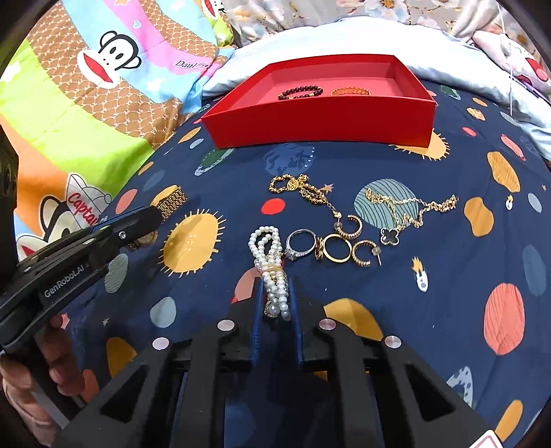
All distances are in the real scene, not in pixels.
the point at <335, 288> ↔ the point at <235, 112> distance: 0.19 m
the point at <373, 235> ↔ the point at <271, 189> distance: 0.09 m
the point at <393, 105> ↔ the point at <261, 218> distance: 0.15 m
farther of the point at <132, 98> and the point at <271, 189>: the point at <132, 98>
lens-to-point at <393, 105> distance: 0.13 m
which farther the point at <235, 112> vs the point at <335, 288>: the point at <235, 112>
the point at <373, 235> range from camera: 0.13 m
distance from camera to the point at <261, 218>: 0.17 m
